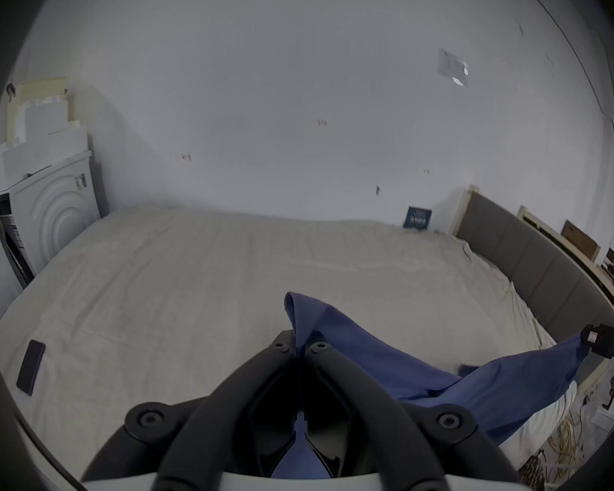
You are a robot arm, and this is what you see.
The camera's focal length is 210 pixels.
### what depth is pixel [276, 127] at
Roughly 86.2 cm.

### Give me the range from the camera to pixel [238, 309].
Roughly 50.7 cm.

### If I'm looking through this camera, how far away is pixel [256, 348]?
Roughly 42.4 cm.

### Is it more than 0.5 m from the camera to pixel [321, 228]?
Yes.

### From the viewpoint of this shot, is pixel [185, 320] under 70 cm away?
Yes.

